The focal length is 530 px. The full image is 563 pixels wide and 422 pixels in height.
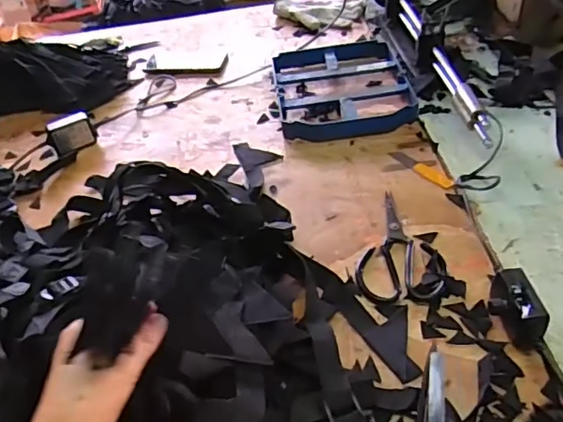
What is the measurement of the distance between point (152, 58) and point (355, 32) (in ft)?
1.356

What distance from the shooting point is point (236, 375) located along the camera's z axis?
1.576ft

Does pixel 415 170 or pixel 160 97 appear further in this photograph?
pixel 160 97

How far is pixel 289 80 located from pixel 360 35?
236mm

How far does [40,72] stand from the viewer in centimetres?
93.8

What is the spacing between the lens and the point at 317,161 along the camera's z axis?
795mm

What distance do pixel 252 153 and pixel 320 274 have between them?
27.6 cm

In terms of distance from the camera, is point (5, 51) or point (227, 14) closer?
point (5, 51)

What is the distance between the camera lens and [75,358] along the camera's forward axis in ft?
1.126

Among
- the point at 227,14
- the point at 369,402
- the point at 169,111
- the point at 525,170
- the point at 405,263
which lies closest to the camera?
the point at 369,402

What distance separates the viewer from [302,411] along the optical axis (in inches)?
19.42

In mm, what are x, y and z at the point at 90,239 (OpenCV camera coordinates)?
(-229, 34, 637)

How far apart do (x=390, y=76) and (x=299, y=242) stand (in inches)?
15.54

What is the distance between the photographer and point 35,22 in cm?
227.1

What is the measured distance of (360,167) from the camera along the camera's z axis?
77.1 cm

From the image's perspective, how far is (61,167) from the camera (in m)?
0.843

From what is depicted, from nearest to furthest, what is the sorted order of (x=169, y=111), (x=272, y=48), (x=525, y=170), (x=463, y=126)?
(x=525, y=170) < (x=463, y=126) < (x=169, y=111) < (x=272, y=48)

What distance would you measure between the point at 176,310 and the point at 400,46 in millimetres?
741

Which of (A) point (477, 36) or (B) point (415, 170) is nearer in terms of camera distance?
(B) point (415, 170)

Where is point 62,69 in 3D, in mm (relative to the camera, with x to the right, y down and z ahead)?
(-397, -256, 967)

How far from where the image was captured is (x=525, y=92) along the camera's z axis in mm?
833

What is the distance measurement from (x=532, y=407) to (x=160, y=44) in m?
0.955

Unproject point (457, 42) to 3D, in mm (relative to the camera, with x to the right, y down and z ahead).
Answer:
(327, -313, 988)
